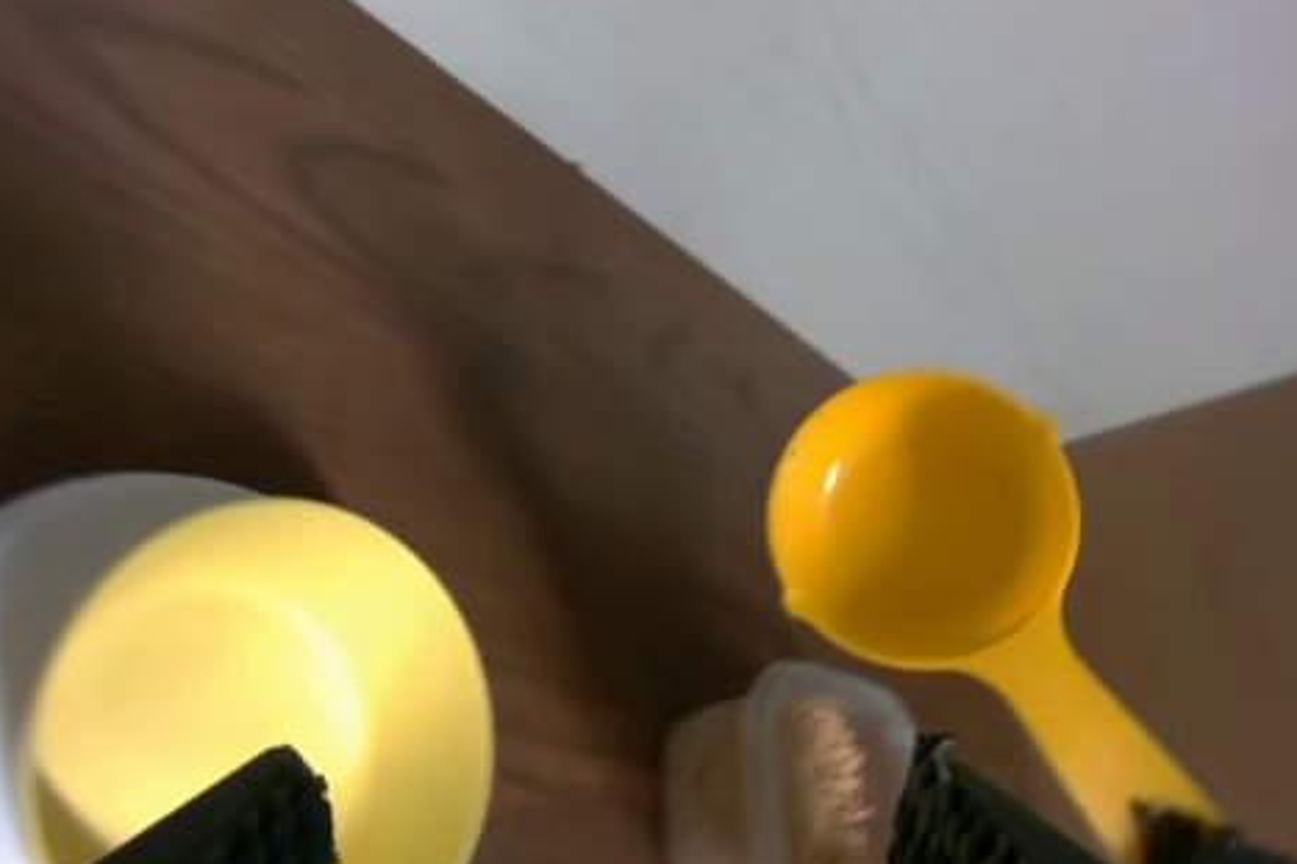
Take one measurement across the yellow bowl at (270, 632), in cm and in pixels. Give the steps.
True span ≈ 11.5 cm
Edge pixels: (63, 640), (485, 811)
Apparent span = √((485 - 63)² + (811 - 640)²) = 455 px
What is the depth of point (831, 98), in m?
0.490
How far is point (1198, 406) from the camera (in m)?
0.841
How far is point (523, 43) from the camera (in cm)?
44.4
